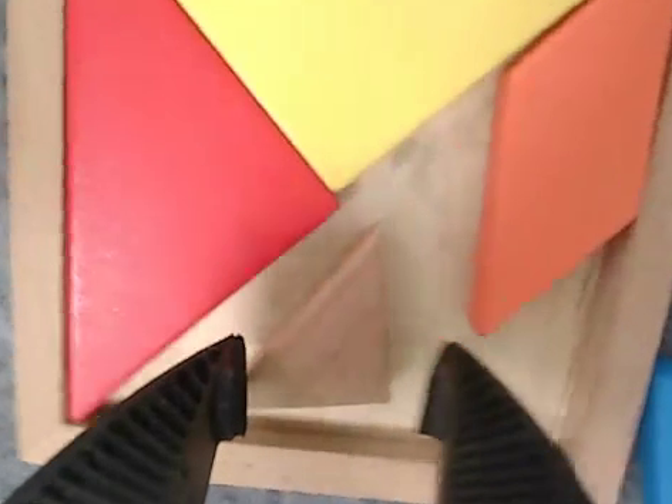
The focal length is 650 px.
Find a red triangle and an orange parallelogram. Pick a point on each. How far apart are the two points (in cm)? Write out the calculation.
Red triangle: at (165, 200), depth ≈ 12.3 cm
Orange parallelogram: at (565, 155), depth ≈ 11.3 cm
Difference in the image plane ≈ 7.2 cm
Depth difference = 12.3 − 11.3 = 1.0 cm
Straight-line distance = √(difference in the image plane² + depth difference²) = √(7.2² + 1.0²) = 7.3 cm
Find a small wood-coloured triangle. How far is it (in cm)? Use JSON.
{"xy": [331, 342], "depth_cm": 12.9}
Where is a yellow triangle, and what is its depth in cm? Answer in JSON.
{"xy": [392, 16], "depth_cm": 11.0}
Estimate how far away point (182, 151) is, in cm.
12.0
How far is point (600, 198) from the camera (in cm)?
11.4
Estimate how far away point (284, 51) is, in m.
0.11
